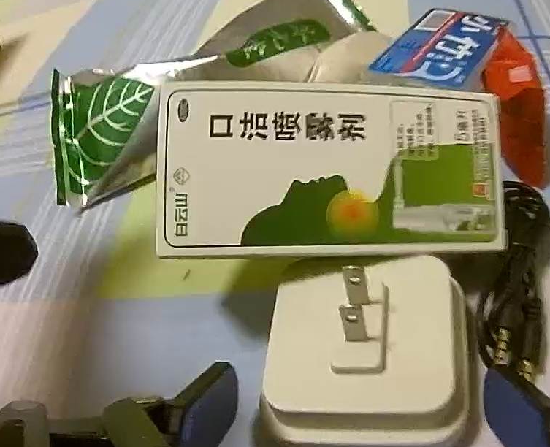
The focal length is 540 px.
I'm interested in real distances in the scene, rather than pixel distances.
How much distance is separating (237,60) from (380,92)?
4.47 inches

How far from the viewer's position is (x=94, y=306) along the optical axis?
0.232 m

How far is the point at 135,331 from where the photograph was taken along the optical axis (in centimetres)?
21.8

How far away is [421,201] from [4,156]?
0.289 meters

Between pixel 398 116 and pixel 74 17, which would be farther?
pixel 74 17

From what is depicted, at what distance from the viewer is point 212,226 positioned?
0.169m

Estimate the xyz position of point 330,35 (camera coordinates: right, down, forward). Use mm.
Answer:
(29, -105, 290)

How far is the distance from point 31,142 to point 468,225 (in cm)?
28.9

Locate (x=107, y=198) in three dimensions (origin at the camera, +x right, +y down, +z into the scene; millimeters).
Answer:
(-89, -14, 279)

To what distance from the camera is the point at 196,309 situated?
21.8cm

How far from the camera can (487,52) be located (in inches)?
9.60

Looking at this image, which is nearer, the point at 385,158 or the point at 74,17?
the point at 385,158

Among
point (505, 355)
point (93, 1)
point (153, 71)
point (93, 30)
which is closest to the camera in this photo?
point (505, 355)

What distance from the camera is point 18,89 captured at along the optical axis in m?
0.401

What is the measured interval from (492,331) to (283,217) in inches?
2.99

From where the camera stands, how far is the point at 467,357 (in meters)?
0.158

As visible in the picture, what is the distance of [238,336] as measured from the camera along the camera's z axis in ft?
0.672

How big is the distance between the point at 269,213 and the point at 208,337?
0.213ft

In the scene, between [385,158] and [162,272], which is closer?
[385,158]

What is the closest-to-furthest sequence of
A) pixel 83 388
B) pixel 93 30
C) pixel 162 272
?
pixel 83 388
pixel 162 272
pixel 93 30

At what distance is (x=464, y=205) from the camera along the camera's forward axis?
0.571 feet

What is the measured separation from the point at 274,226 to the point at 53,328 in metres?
0.125

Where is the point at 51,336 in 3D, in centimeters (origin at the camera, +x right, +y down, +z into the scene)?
(-10.1, 4.9, 22.6)
